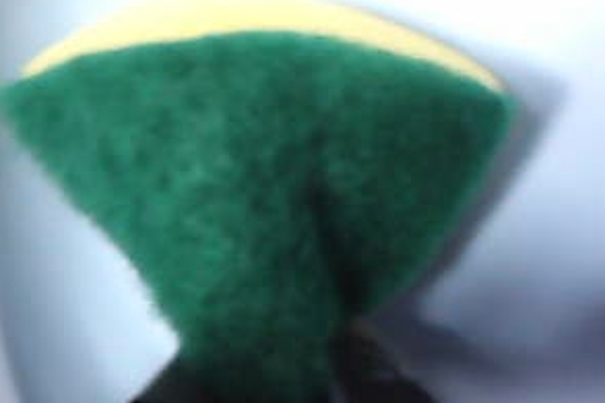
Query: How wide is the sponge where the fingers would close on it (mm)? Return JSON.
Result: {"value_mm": 50}
